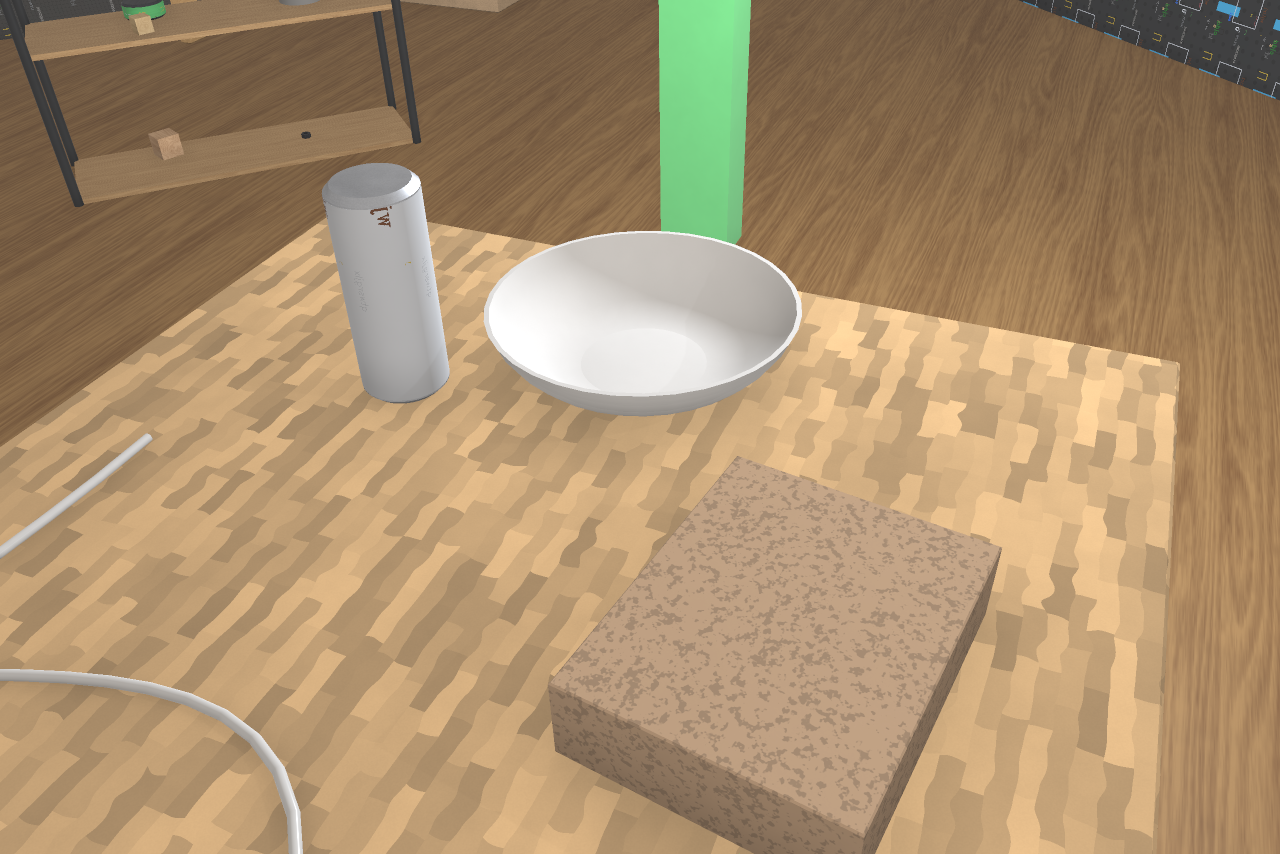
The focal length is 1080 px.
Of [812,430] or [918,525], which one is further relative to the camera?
[812,430]

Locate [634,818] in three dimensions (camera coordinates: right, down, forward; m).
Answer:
(-0.002, 0.154, 0.424)

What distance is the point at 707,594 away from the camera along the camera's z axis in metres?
0.46

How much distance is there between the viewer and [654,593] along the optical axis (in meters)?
0.46

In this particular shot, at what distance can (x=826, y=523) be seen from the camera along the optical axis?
1.612 feet

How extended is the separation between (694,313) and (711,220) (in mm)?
1384

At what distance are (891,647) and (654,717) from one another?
0.331ft

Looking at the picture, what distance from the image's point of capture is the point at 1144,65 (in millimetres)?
2887

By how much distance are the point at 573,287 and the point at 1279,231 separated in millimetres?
1949

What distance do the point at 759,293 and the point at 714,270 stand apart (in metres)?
0.04

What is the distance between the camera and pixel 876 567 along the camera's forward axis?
0.47 meters

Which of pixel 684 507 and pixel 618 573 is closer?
pixel 618 573

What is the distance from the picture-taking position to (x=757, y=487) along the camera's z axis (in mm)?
512

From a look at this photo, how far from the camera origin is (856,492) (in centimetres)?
57.6

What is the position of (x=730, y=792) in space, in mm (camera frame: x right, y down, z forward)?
(33, 134, 396)

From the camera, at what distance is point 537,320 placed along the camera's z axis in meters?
0.69

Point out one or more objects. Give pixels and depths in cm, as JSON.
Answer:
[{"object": "bowl", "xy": [642, 321], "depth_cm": 70.8}]

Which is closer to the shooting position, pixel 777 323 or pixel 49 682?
pixel 49 682
